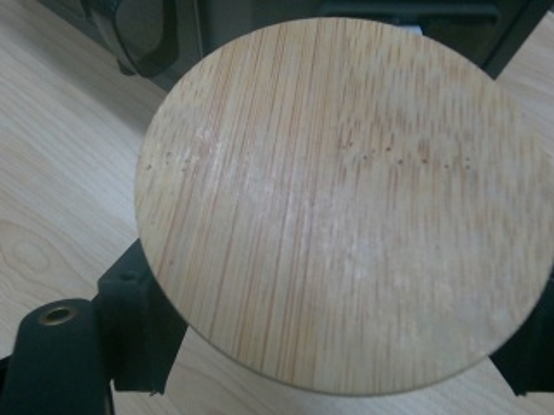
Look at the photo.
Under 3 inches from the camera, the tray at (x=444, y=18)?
No.

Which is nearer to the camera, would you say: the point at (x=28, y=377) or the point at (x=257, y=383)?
That would be the point at (x=28, y=377).

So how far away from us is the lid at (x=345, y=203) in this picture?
Maybe 2 inches.

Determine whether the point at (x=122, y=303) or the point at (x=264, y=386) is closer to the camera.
It looks like the point at (x=122, y=303) is nearer.

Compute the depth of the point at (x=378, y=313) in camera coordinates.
The point at (x=378, y=313) sits about 2 inches away.

